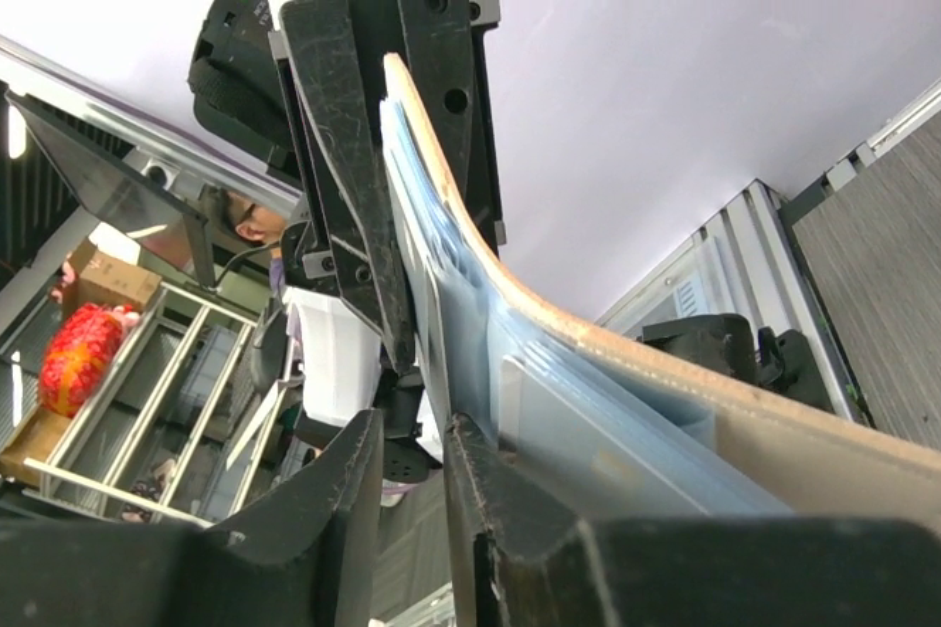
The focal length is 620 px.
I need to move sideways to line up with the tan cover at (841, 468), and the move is 6.0 cm to the right.
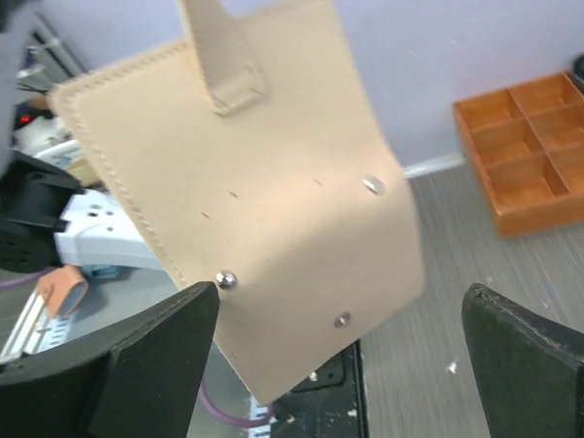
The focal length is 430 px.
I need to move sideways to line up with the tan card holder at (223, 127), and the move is 4.2 cm to the left.
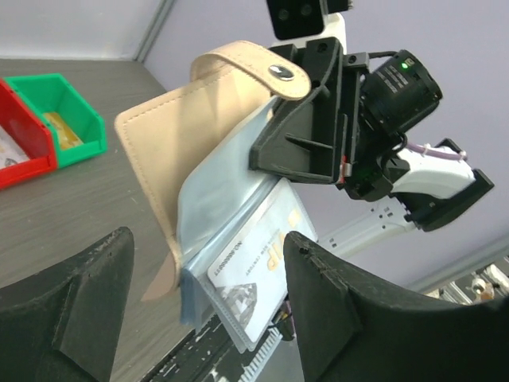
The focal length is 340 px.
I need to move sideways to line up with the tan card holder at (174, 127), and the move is 1.4 cm to the left.
